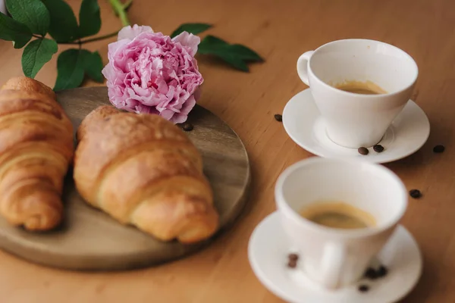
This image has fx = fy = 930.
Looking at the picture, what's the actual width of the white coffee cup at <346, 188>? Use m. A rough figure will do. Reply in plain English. Somewhere near 0.09 metres.
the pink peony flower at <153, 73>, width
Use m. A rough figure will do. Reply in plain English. Somewhere near 0.09 metres.
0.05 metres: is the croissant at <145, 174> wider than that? Yes.
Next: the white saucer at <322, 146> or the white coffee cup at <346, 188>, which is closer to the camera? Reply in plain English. That would be the white coffee cup.
